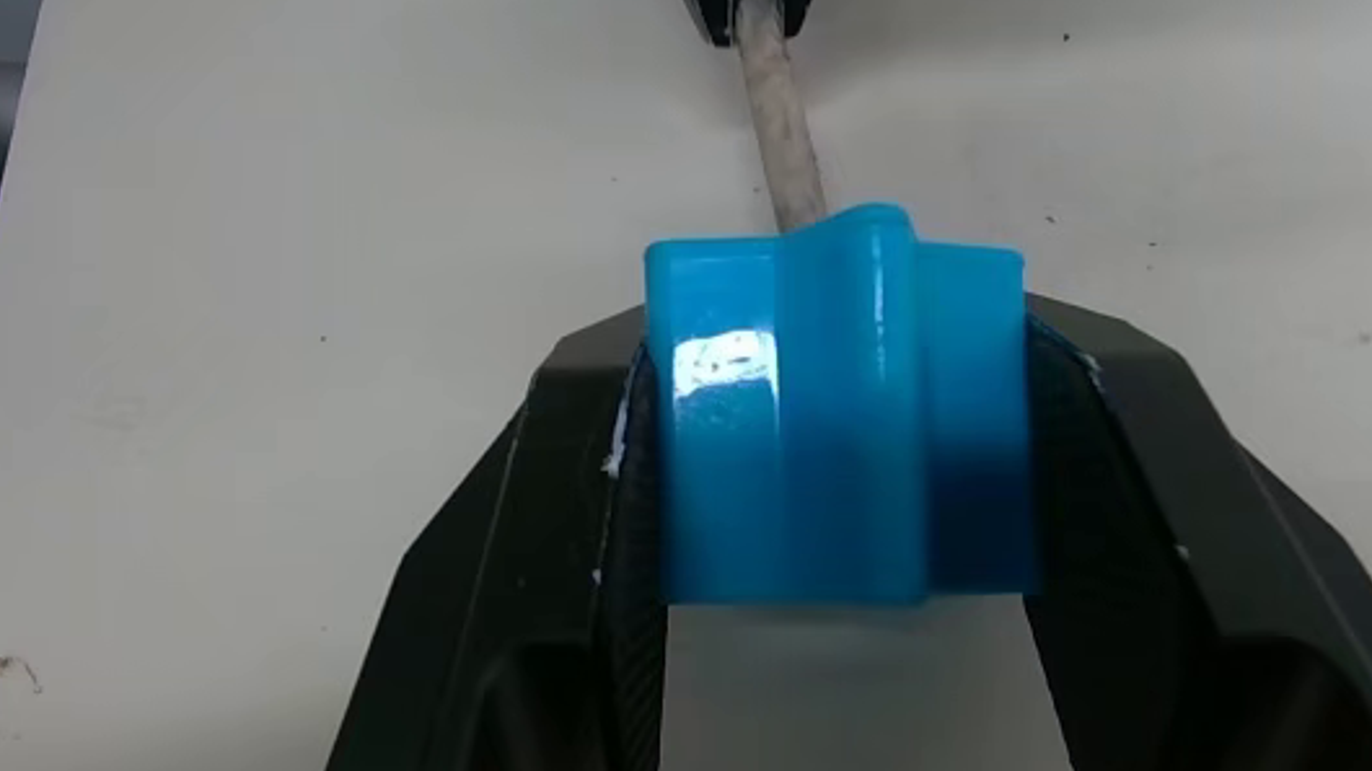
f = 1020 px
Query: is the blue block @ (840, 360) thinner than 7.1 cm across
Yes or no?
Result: Yes.
